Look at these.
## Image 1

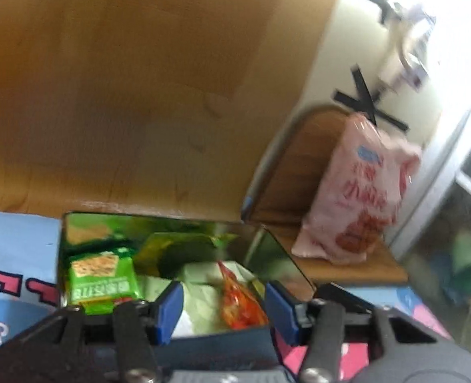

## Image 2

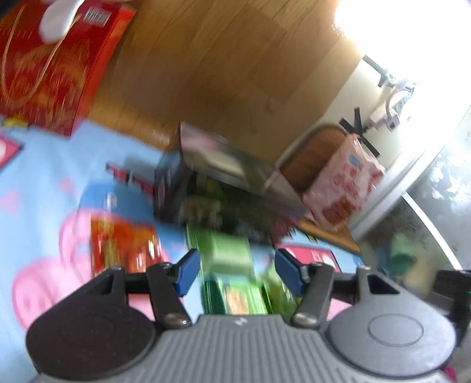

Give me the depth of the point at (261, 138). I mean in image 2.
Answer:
0.460 m or so.
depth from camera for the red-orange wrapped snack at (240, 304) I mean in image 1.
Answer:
It's about 0.248 m away.
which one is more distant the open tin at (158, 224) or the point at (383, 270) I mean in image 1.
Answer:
The more distant is the point at (383, 270).
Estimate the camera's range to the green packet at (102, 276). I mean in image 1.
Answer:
Approximately 0.218 m.
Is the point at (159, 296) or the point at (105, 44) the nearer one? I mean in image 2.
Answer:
Looks like the point at (159, 296).
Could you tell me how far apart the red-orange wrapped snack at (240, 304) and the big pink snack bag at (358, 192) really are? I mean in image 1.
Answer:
The distance is about 0.263 m.
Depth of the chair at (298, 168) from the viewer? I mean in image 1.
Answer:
The chair at (298, 168) sits about 0.465 m away.
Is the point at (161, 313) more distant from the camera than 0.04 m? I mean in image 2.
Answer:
Yes
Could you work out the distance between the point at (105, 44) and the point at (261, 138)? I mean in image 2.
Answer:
Straight line: 0.356 m.
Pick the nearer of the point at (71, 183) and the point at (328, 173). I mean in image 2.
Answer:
The point at (71, 183).
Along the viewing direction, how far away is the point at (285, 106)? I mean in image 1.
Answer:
The depth is 0.393 m.
